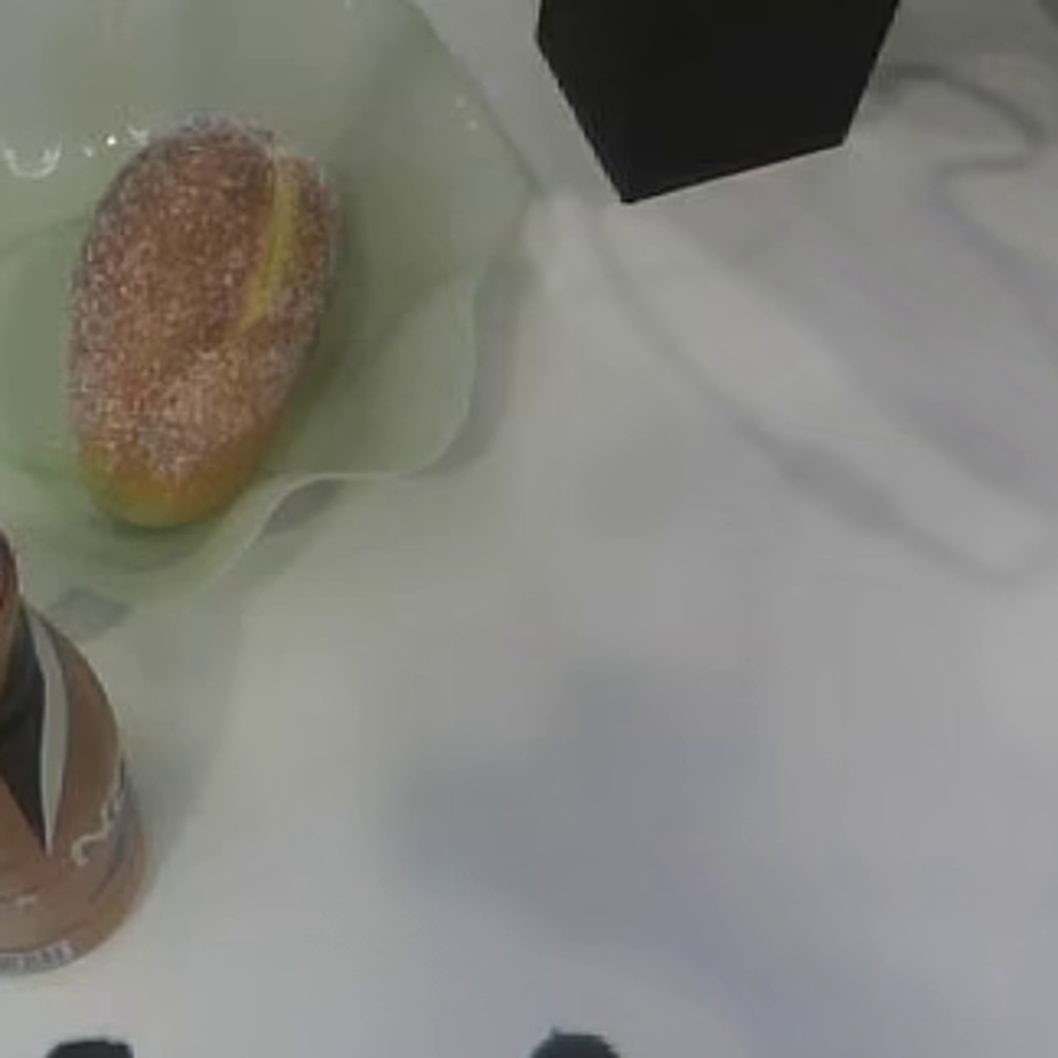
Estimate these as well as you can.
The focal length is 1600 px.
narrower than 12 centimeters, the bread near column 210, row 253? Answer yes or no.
Yes

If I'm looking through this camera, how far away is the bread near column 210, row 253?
15.0 inches

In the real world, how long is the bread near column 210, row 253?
4.0 inches

